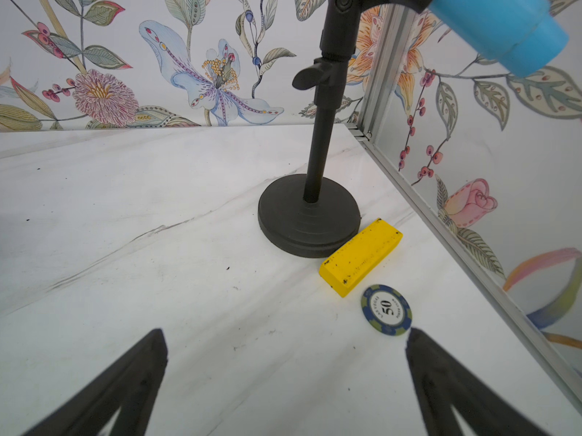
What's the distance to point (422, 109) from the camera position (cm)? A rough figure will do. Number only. 38
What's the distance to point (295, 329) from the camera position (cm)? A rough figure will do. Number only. 19
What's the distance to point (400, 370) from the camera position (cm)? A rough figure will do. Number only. 18
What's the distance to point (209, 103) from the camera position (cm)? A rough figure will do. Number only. 42
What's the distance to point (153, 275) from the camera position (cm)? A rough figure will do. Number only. 21
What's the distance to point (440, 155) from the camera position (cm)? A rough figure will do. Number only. 36
